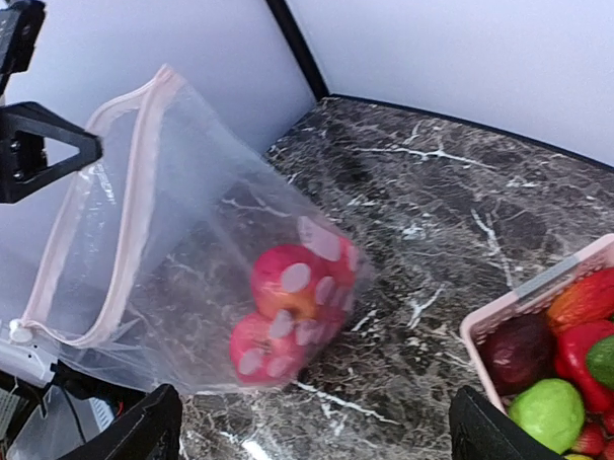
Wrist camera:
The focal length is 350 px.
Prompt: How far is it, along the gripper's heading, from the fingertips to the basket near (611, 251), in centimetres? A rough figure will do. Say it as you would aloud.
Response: Eighteen centimetres

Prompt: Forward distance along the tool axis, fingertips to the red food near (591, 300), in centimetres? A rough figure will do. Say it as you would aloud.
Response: Fifteen centimetres

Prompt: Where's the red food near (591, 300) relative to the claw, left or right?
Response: Right

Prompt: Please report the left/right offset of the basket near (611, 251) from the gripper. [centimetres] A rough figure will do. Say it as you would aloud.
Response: Thirty-one centimetres to the right

